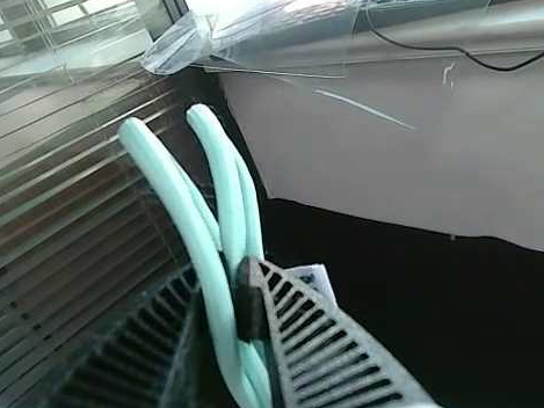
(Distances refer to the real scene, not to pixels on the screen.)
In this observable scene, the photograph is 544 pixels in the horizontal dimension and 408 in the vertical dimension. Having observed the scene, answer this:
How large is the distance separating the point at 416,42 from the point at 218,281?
39.0 centimetres

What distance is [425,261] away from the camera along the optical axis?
627mm

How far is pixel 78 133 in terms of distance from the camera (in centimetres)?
63.8

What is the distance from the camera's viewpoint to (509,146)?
19.05 inches

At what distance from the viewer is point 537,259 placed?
0.558 metres

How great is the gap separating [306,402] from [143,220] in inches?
25.76

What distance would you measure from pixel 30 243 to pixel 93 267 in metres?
0.090

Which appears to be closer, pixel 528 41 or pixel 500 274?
pixel 528 41

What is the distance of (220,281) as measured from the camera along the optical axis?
0.391ft

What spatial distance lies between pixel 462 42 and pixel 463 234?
252mm

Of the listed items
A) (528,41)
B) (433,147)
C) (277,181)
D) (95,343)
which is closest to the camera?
(95,343)

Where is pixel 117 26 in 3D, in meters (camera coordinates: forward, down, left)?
(0.643, -0.222, 0.192)

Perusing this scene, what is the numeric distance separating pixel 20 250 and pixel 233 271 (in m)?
0.570

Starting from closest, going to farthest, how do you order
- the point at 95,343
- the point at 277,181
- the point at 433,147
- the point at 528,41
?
the point at 95,343 → the point at 528,41 → the point at 433,147 → the point at 277,181

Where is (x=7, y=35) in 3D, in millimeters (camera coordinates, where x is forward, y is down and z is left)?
(564, -186, 291)

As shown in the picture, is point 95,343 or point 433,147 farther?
point 433,147

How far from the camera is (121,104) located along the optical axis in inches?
26.20

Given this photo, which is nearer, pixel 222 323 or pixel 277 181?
pixel 222 323

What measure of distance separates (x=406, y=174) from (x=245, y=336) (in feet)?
1.651

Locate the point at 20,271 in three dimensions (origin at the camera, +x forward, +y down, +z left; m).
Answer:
(0.619, 0.080, 0.298)

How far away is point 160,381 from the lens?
0.314 feet

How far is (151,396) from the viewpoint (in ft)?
0.302

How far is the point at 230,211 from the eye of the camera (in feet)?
0.421
